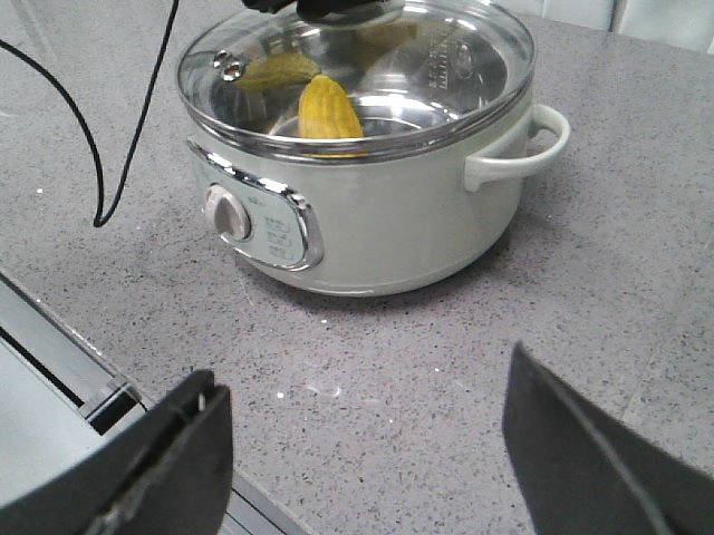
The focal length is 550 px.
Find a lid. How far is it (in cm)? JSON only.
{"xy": [427, 75], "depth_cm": 46.1}
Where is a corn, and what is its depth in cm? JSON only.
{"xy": [326, 116], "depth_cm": 40.9}
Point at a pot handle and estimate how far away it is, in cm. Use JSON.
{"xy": [482, 169], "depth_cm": 31.3}
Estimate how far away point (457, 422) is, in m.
0.333
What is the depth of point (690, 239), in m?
0.421
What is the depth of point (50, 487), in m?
0.073
